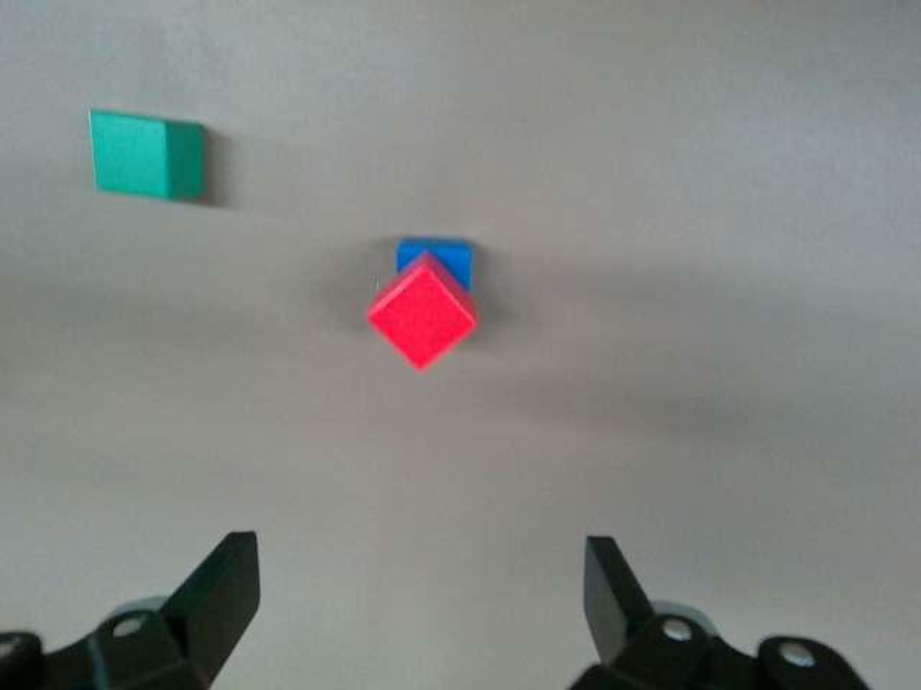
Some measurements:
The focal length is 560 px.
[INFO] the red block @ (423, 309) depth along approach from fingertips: 18.5 centimetres
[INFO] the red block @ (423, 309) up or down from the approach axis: up
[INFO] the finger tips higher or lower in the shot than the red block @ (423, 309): lower
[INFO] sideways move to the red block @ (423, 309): left: 1.2 centimetres
